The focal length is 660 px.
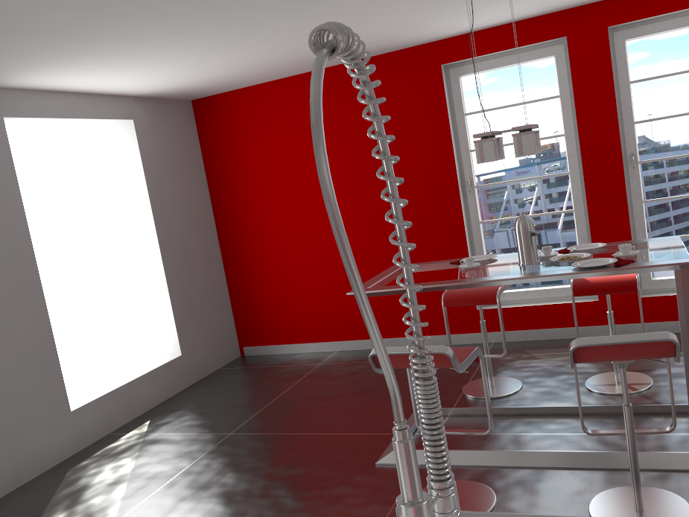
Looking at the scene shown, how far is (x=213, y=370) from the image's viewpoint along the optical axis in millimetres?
6347

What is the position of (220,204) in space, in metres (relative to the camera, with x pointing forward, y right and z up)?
(6.56, -1.22, 0.53)

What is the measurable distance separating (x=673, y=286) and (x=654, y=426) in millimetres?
1957

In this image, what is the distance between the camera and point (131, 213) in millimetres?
5876

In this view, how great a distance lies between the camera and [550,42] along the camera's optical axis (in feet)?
17.2

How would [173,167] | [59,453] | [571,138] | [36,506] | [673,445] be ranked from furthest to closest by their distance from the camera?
[173,167] > [571,138] > [59,453] > [36,506] > [673,445]

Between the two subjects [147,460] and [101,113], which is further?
[101,113]

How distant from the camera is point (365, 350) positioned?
6179mm

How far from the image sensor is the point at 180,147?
625cm

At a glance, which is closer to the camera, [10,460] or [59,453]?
[10,460]

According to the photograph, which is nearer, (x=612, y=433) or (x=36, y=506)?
(x=612, y=433)

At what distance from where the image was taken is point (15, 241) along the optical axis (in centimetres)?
449

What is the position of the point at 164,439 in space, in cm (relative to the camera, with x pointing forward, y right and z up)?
(474, -128, -129)

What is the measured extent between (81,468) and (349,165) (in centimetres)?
326

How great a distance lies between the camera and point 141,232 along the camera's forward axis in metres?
5.87

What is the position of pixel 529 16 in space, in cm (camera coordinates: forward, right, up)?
(508, 143, 187)

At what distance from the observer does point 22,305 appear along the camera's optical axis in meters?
4.49

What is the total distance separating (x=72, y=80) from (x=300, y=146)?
2.09 metres

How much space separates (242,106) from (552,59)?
2.82 meters

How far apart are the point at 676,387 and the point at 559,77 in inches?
101

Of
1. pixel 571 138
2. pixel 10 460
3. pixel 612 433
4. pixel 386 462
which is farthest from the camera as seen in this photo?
pixel 571 138

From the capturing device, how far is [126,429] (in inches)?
201

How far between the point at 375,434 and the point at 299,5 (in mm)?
2605
